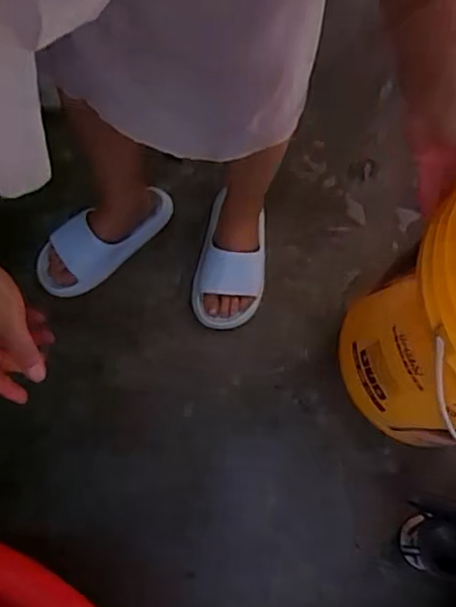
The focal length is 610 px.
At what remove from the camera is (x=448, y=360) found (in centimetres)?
61.0

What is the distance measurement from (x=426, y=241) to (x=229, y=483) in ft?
1.575

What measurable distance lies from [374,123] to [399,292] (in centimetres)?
54.8

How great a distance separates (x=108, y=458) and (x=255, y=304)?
34.7 cm

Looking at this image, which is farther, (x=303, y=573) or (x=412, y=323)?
(x=303, y=573)

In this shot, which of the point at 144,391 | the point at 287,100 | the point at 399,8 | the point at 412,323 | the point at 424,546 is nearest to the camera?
the point at 399,8

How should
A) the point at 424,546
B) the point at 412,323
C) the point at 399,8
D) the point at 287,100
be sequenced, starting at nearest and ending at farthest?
the point at 399,8
the point at 412,323
the point at 287,100
the point at 424,546

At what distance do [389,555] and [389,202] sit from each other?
1.972 ft

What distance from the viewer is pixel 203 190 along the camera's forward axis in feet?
3.678

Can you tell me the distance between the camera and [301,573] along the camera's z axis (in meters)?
0.881

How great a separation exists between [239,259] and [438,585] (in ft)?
1.887

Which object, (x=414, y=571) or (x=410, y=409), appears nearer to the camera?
(x=410, y=409)

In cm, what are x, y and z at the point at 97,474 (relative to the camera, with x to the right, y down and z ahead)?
(-20.0, 26.4, 91.9)

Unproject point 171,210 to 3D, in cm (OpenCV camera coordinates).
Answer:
(-9.7, -15.7, 108.4)

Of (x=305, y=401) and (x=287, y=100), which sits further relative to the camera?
(x=305, y=401)

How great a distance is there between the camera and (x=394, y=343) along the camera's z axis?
724 millimetres

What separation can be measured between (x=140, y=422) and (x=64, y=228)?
350mm

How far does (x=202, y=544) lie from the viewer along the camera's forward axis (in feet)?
2.891

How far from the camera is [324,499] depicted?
92.4 centimetres

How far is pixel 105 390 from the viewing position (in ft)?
3.237

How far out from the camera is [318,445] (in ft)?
3.124

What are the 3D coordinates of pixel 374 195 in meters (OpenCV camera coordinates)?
(0.261, -0.188, 1.123)

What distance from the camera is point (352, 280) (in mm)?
1058
